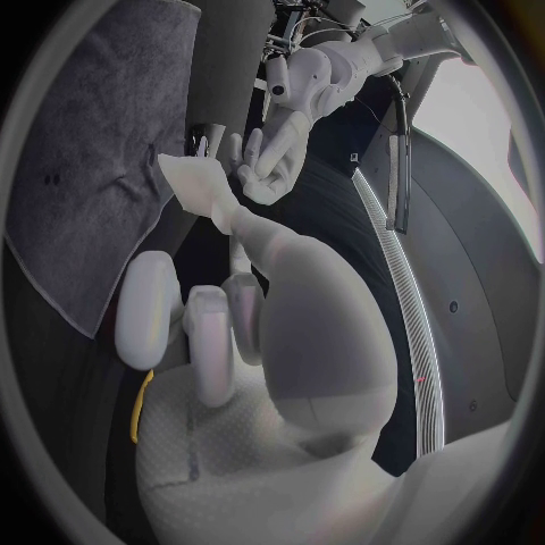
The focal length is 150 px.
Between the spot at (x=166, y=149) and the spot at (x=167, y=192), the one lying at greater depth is the spot at (x=167, y=192).
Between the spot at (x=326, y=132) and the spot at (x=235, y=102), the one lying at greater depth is the spot at (x=326, y=132).
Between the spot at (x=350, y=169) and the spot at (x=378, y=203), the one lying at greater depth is the spot at (x=350, y=169).
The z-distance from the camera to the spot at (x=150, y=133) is 0.149 m.
